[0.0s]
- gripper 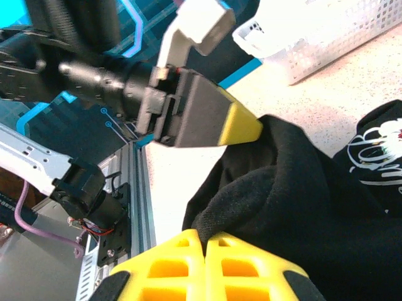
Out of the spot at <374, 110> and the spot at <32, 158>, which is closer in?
The spot at <374, 110>.
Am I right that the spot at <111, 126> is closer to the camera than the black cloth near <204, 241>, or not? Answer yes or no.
No.
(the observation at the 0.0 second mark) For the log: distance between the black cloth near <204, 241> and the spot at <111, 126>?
71.8 cm.
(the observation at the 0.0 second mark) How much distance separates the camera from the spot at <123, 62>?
22.4 cm.
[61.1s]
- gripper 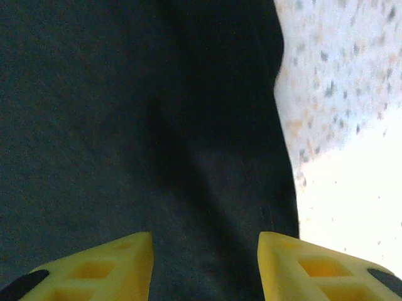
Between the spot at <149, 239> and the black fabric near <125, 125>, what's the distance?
5.6 cm.
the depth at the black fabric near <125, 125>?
11.8 cm.
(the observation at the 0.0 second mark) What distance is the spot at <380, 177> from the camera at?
23.8 cm.
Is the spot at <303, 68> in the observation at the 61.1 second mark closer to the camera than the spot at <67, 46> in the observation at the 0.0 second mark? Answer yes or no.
Yes.
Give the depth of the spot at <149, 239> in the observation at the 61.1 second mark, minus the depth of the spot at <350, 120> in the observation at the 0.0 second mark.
-28.3 cm.
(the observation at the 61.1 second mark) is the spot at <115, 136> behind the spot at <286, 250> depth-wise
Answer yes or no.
Yes.
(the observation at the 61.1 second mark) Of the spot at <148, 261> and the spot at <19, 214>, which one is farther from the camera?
The spot at <19, 214>.
